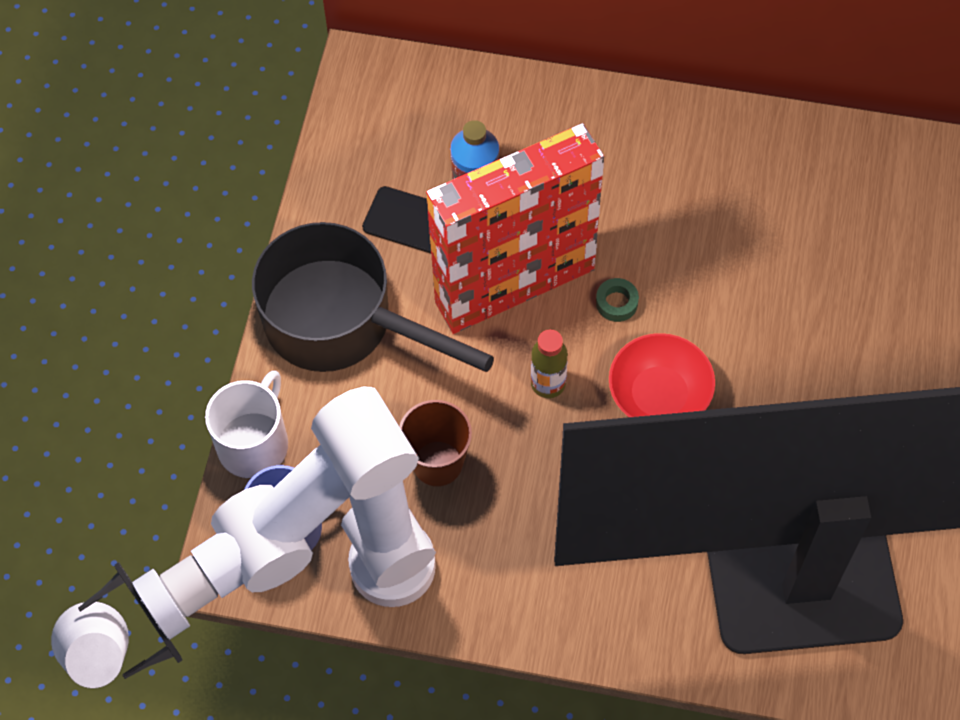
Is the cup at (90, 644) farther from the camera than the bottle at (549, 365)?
no
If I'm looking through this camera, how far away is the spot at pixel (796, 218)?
around 242 centimeters
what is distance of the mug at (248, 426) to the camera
around 230 centimeters
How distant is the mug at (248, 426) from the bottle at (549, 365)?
around 39 centimeters
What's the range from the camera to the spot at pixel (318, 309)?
around 237 centimeters
